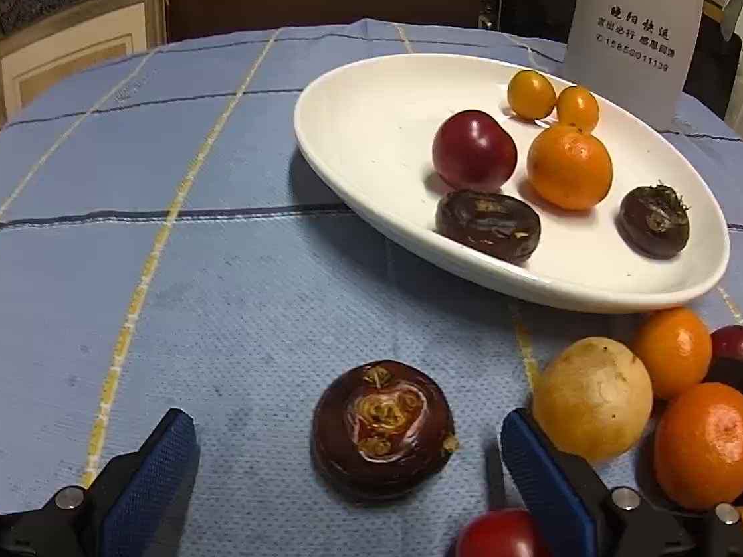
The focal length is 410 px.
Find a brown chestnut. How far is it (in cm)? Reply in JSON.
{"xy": [383, 431], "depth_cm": 10.6}
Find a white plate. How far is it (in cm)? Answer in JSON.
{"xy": [365, 123], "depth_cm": 23.2}
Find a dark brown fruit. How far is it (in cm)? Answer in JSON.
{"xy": [498, 225], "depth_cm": 14.0}
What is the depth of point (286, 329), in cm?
15.3
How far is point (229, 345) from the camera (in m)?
0.148
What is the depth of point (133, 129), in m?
0.270
